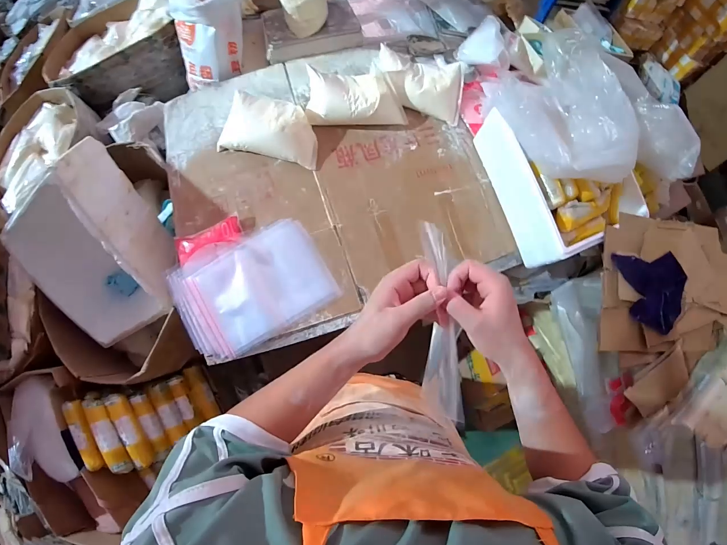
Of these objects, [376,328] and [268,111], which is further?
[268,111]

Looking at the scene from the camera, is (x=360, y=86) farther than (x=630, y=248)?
Yes

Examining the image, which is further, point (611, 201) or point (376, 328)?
point (611, 201)

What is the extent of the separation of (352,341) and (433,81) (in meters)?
0.922

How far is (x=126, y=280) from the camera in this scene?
105.0cm

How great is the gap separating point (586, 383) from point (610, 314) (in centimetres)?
27.4

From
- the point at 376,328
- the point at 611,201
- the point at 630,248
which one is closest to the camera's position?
the point at 376,328

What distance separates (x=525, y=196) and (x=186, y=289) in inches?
36.63

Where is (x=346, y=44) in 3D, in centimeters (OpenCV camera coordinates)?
(-6.8, -76.4, 99.8)

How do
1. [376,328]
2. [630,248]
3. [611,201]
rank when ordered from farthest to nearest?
[611,201] → [630,248] → [376,328]

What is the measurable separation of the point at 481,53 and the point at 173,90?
4.768 feet

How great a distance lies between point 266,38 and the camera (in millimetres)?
964

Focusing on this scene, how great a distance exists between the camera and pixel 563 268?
104.8cm

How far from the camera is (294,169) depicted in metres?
0.950

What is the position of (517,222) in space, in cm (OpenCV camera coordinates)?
(42.3, -13.1, 88.4)

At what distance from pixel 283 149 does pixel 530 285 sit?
2.801 feet

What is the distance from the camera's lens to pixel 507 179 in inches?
34.17

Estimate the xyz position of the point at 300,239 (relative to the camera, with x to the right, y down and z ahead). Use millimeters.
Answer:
(-168, -87, 919)

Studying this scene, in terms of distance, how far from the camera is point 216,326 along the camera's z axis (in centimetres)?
85.1

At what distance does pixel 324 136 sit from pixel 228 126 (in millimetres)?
298

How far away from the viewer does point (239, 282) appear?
2.879ft

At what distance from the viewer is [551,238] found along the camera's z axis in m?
0.788

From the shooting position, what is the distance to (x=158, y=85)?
127.7 cm
